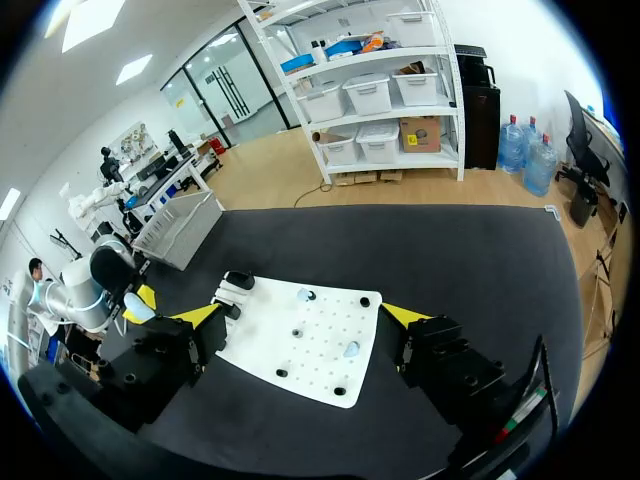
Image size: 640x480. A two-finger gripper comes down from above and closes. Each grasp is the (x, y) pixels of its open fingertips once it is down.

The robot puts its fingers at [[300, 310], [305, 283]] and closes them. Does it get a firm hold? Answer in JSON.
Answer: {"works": true}

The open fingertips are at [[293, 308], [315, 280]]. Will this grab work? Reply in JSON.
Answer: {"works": true}

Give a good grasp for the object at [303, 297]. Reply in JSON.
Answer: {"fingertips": [[299, 285], [315, 309]]}

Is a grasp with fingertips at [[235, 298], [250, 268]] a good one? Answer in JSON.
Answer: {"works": true}

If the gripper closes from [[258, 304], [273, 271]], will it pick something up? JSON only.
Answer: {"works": false, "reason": "misses"}

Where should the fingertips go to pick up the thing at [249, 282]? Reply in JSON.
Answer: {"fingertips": [[236, 297], [250, 269]]}

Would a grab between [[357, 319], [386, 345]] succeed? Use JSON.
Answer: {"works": false, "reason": "misses"}

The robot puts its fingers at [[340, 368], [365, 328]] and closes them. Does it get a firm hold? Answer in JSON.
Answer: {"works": false, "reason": "slips"}

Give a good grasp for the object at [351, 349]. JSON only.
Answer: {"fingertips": [[351, 331], [354, 366]]}

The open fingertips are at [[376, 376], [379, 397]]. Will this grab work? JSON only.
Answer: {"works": false, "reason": "misses"}

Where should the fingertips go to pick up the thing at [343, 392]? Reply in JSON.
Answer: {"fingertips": [[340, 378], [340, 404]]}

